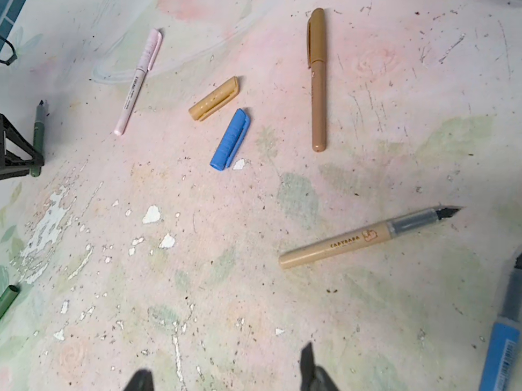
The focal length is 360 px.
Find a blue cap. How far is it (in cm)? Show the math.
Position in the image: (223, 158)
Endpoints: (217, 169), (245, 112)
Apparent span = √((245 − 217)² + (169 − 112)²) = 64 px
Real span ≈ 5.7 cm
Depth = focal length × real span / apparent span = 360 × 5.7 / 64 = 32.1 cm
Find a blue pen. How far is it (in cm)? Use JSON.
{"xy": [506, 332], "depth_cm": 19.7}
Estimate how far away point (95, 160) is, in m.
0.43
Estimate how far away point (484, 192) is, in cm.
23.5
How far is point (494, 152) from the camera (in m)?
0.24
